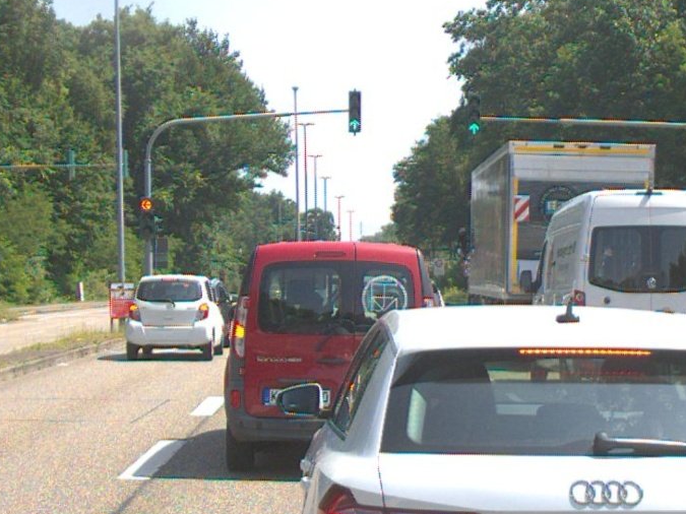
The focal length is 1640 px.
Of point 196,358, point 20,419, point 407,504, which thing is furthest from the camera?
point 196,358

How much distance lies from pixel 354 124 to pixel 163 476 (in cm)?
3508

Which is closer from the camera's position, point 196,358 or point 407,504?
point 407,504

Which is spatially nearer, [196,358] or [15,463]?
[15,463]

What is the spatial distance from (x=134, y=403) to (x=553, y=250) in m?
6.89

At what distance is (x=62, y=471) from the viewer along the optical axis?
1299 cm

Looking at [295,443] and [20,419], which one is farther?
[20,419]

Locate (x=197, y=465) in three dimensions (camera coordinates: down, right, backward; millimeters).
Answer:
(1623, -1184, -13390)

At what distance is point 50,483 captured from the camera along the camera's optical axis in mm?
12297

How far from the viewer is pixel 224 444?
15.2 m

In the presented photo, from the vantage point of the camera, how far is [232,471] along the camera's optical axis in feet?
42.8

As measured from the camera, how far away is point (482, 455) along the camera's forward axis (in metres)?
4.54

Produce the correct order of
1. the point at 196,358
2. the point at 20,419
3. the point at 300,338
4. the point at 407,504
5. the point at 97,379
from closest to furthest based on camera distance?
1. the point at 407,504
2. the point at 300,338
3. the point at 20,419
4. the point at 97,379
5. the point at 196,358

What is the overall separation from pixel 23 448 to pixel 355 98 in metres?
33.3

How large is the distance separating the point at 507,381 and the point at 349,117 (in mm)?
42736

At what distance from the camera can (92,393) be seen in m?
21.7

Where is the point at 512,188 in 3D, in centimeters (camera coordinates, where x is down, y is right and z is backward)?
(-114, 298, -2872)

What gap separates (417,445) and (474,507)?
11.6 inches

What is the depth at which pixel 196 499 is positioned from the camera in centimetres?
1140

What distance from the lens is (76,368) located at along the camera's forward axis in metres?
27.6

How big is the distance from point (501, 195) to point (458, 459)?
2567 cm

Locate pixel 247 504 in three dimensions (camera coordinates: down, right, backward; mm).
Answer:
(1595, -646, -11119)

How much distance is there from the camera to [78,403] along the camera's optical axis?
20.1 m
